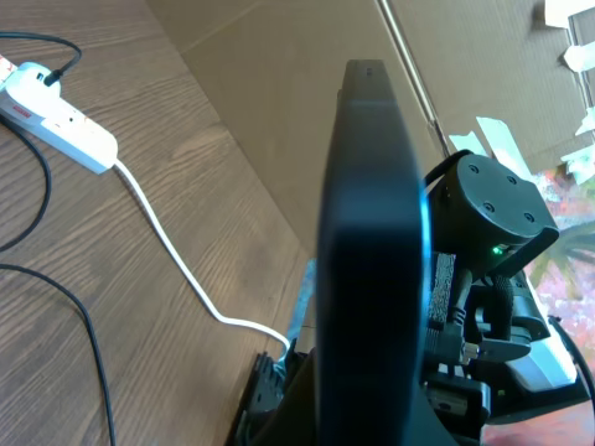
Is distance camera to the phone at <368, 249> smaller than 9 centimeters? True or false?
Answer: true
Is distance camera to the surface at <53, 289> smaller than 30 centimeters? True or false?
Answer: false
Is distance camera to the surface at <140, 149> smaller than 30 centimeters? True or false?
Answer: false
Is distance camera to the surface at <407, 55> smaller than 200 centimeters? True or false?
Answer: true
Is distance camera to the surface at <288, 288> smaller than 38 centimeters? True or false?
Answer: false
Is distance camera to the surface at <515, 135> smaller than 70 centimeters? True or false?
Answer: false
